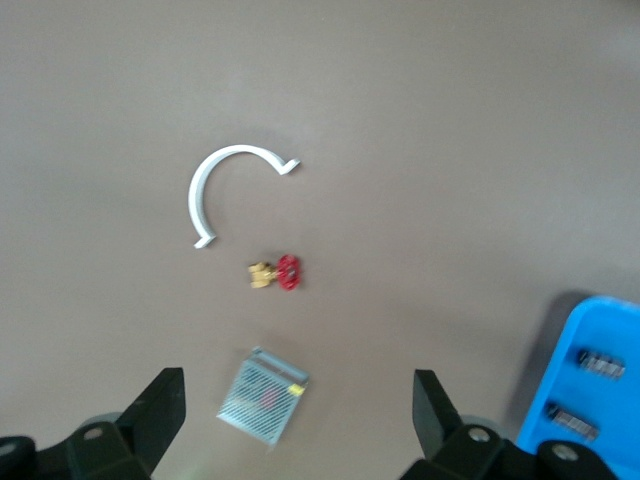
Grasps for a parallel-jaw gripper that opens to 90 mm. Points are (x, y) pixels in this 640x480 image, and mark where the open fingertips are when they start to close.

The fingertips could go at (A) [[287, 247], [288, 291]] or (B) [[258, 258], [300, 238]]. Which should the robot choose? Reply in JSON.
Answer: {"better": "A", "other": "slips"}

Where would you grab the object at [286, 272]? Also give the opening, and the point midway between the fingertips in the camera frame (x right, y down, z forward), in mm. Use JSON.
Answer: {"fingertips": [[272, 271], [309, 268]], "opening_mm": 56, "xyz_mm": [-48, 38, 579]}

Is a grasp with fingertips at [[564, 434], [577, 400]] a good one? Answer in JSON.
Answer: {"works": true}

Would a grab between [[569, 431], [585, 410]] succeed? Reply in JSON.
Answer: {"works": true}

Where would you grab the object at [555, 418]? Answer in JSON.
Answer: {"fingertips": [[562, 429], [575, 403]]}

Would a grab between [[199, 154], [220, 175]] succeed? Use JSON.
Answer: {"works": true}

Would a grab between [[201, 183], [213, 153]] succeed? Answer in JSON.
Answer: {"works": false, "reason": "too_narrow"}

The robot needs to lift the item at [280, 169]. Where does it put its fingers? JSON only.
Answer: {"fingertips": [[206, 152], [219, 169]]}

